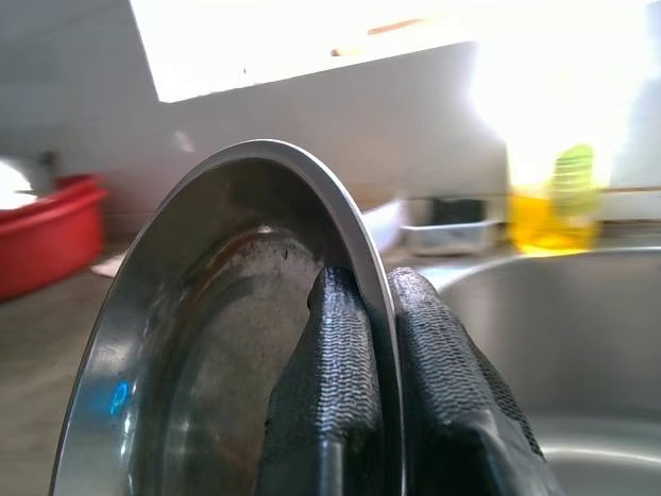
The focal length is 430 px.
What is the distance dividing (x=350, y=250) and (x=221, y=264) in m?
0.112

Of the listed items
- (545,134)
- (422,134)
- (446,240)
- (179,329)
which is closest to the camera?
(179,329)

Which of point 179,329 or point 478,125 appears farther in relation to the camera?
point 478,125

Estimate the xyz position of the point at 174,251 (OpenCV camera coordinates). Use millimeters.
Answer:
(-69, 1, 193)

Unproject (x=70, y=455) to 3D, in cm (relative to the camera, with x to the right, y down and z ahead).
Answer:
(-10.7, 8.5, 17.9)

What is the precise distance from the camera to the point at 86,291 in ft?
1.666

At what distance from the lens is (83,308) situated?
46.3 centimetres

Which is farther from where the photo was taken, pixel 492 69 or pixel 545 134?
pixel 492 69

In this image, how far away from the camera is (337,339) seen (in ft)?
0.222

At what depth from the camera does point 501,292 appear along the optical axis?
0.375 meters

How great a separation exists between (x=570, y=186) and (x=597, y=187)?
0.082 feet

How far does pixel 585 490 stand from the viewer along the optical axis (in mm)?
363

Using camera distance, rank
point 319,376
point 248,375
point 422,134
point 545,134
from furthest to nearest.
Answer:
1. point 422,134
2. point 545,134
3. point 248,375
4. point 319,376

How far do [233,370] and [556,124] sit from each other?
31.7 centimetres

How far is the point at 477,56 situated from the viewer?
406mm

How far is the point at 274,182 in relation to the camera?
137 mm

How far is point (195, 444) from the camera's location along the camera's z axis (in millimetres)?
177

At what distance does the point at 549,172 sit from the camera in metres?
0.351

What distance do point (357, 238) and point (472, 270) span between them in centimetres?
31.2

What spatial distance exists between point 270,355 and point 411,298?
0.287 ft

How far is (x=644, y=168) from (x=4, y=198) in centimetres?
68.0

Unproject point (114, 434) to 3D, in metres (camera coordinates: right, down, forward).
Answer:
(-0.094, 0.081, 0.189)

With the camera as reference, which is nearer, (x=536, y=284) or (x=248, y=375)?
(x=248, y=375)
